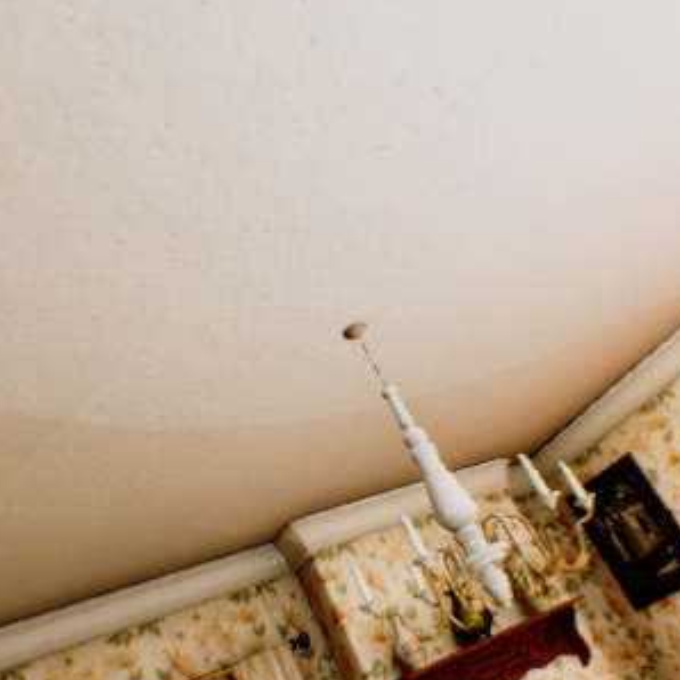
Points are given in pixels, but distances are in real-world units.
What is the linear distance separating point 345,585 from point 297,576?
42 centimetres

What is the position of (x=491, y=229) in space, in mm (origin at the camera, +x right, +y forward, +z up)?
(565, 2831, 401)

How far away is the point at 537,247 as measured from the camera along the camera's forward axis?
312 centimetres

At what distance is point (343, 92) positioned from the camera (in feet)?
6.37

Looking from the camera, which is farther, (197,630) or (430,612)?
(430,612)

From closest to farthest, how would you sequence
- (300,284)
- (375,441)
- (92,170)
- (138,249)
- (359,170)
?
(92,170)
(138,249)
(359,170)
(300,284)
(375,441)

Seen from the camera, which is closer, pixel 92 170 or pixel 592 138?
pixel 92 170

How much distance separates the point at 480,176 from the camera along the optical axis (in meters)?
2.52

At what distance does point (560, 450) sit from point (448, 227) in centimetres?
378

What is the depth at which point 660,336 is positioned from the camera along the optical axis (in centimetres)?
494

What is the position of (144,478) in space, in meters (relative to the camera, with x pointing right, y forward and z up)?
(-0.89, 3.24, -0.64)

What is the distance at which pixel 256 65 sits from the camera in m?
1.75

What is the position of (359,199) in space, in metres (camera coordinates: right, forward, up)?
(0.06, 2.32, 0.42)

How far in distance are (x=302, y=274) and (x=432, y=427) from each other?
2.18 metres

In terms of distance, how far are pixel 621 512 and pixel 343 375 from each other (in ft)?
10.9

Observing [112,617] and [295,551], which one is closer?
[112,617]

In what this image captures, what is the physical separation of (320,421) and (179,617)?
1.87 meters

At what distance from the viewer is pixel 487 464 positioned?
561 cm

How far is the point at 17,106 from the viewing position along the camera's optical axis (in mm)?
1551

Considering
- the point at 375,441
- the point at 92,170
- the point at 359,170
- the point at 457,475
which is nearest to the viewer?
the point at 92,170

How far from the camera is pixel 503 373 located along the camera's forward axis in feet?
13.7

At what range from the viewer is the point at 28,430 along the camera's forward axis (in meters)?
2.52

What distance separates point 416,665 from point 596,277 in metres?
2.49
